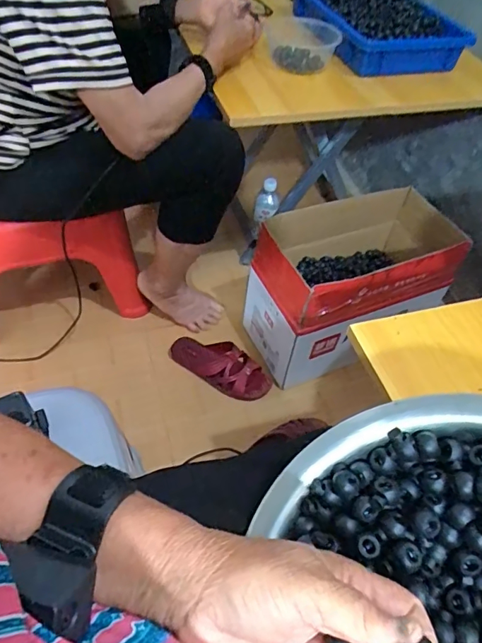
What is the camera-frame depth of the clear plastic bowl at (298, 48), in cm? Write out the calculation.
Opposite edges: (265, 37), (342, 37)
Actual size across the view ≈ 15.6 cm
Size in the image = 342 − 265 = 77 px
Focal length ≈ 460 px
Distance from the camera = focal length × actual size ÷ size in the image = 460 × 15.6 ÷ 77 = 93.2 cm
